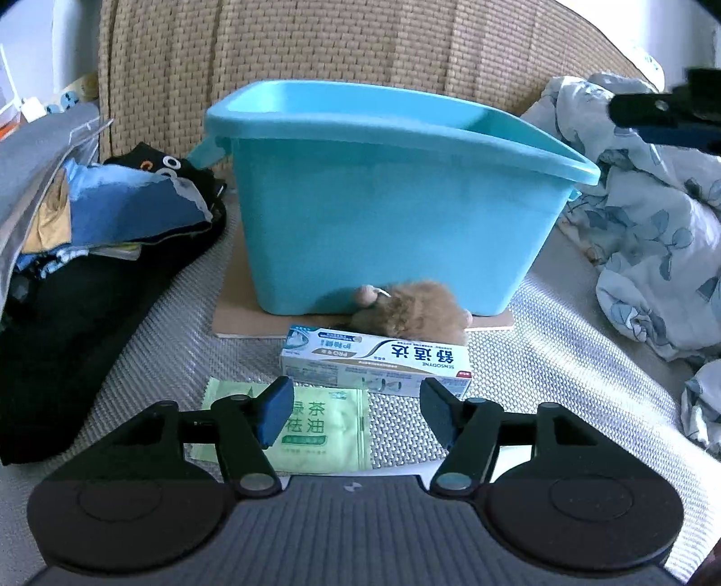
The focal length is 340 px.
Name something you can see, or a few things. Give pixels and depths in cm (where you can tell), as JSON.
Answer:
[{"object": "turquoise plastic bin", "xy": [383, 203], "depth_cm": 18.5}, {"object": "brown furry toy", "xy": [415, 313], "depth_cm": 20.9}, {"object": "white toothpaste box", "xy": [376, 361], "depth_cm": 20.0}, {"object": "crumpled floral blanket", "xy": [654, 235]}, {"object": "green sachet", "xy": [322, 431], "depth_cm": 18.2}]

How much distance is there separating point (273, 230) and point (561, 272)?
31.5 cm

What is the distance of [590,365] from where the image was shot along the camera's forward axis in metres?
0.239

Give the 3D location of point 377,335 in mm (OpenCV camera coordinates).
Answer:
(13, 22, 218)

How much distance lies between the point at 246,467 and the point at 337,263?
0.164 m

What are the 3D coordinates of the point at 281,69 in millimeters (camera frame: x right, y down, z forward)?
(-101, -312, 367)

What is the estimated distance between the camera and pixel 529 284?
1.041 feet

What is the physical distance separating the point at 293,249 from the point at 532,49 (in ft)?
1.788

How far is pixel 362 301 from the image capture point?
22.0 centimetres

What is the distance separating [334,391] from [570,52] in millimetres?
675

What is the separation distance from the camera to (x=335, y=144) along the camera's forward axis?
15.5cm

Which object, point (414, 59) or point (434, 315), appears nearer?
point (434, 315)

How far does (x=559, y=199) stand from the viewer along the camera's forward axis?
0.619 ft

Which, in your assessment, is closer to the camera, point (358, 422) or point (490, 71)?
point (358, 422)

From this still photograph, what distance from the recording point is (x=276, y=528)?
0.046 metres

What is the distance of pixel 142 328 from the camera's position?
8.87 inches

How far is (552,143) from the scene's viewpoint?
21.5 cm
